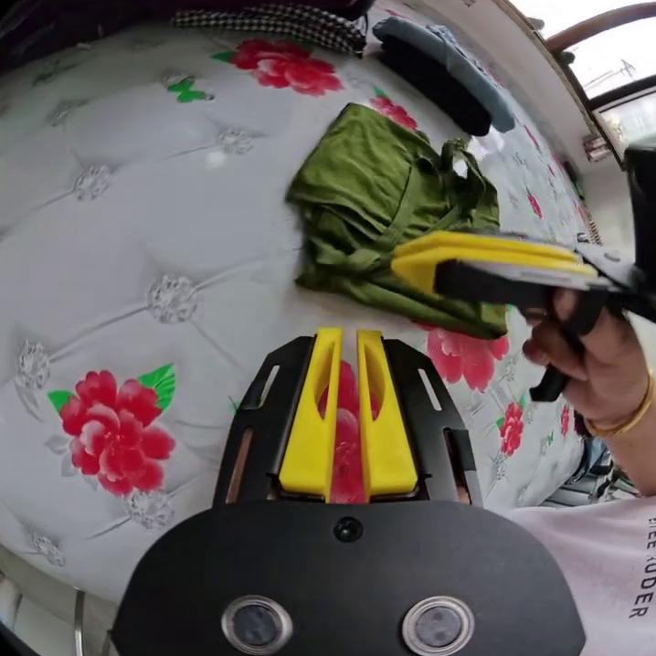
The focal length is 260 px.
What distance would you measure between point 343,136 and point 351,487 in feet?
1.00

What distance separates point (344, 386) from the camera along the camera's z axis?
0.19 metres

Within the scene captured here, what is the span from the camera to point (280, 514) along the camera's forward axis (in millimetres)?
49

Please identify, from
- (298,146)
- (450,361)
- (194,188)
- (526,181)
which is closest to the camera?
(194,188)

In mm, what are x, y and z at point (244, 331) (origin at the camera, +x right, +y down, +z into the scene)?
(-55, 2, 165)

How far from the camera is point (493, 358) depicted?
0.894ft

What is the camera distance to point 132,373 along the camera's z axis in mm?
131

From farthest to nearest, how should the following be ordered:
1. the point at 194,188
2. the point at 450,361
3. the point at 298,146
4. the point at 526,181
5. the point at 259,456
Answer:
the point at 526,181, the point at 450,361, the point at 298,146, the point at 194,188, the point at 259,456

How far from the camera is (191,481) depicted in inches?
5.24

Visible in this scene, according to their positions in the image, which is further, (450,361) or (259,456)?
(450,361)

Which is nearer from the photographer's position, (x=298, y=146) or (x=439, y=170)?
(x=298, y=146)

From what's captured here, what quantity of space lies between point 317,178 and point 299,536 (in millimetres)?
218

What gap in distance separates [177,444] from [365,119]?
0.33 meters

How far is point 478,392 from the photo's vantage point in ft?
0.83

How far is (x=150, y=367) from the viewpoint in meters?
0.14

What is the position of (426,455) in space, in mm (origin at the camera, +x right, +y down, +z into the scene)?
(27, 36, 65)

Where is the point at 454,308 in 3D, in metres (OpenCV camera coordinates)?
(0.119, -0.019, 0.224)

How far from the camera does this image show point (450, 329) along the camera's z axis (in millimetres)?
239

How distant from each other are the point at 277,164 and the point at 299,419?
0.20 m

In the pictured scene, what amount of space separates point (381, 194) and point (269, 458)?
8.79 inches

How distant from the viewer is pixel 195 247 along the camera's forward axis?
0.16m

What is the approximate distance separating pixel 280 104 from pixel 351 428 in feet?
1.00
